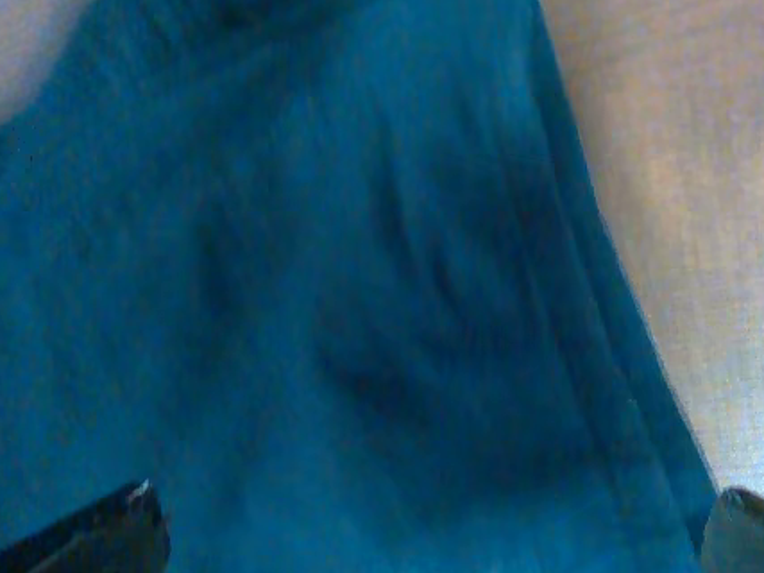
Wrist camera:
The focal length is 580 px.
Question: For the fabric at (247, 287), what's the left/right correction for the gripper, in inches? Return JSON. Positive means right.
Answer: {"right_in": -2.5}

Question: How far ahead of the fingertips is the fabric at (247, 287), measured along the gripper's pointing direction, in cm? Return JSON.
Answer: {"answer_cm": 10.8}

